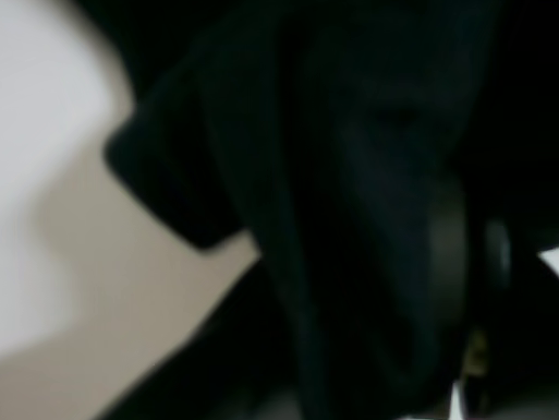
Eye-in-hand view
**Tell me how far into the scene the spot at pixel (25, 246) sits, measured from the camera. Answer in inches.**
Its depth is about 5.4 inches.

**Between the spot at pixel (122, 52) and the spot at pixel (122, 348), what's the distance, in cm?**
Approximately 6.3 centimeters.

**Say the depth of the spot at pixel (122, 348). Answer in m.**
I'd say 0.138 meters.

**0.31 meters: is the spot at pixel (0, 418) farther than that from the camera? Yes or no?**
no

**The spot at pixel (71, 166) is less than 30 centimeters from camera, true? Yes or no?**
yes

